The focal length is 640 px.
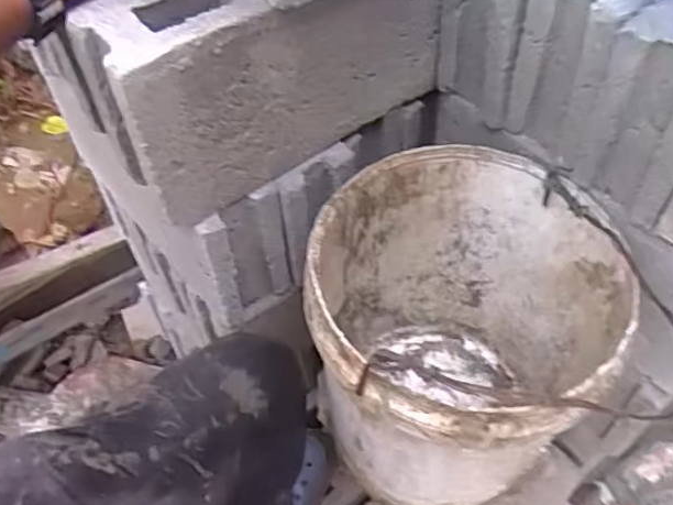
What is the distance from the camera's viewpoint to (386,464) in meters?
0.685

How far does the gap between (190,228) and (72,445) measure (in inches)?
8.53

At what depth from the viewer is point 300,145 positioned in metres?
0.650

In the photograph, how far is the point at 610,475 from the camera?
135.4cm

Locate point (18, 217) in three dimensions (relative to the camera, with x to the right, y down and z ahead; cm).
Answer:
(-73.1, -8.2, 147.8)

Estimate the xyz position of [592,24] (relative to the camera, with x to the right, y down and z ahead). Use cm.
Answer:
(21.2, -18.9, 51.8)

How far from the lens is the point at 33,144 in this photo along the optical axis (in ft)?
5.251

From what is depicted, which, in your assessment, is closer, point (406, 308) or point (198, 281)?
point (198, 281)

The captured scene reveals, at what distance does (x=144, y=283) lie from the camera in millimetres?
1247

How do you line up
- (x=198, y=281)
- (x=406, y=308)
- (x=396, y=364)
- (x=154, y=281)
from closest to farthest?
(x=396, y=364) → (x=198, y=281) → (x=406, y=308) → (x=154, y=281)

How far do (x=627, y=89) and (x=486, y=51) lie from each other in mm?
159

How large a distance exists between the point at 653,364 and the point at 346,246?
1.193 ft

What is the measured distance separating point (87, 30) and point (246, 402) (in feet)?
1.173

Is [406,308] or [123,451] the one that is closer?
[123,451]

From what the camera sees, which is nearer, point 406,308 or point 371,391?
point 371,391

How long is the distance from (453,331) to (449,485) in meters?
0.290

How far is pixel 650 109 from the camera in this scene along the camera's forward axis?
519 mm

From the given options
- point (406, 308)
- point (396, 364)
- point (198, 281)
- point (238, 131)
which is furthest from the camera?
point (406, 308)

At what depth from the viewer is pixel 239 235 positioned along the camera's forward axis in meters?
0.676

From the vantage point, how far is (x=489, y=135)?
2.324 ft

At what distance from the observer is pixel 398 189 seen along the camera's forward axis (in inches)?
27.85

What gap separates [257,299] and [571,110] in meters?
0.416

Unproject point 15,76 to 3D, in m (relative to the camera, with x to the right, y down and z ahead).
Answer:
(-0.850, -0.468, 1.691)
